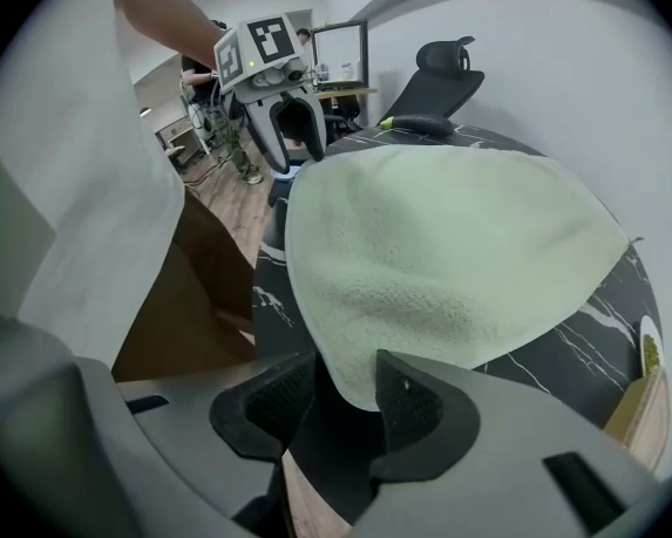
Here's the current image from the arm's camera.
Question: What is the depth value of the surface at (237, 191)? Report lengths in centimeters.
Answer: 165.7 cm

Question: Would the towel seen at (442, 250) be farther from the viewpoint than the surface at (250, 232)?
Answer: no

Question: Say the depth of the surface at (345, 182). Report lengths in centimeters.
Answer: 19.5 cm

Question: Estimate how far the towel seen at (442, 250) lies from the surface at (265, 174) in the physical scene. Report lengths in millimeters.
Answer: 2141 mm

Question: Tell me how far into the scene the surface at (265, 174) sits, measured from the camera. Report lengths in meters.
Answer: 1.771 m

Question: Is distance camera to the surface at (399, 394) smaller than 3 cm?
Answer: no

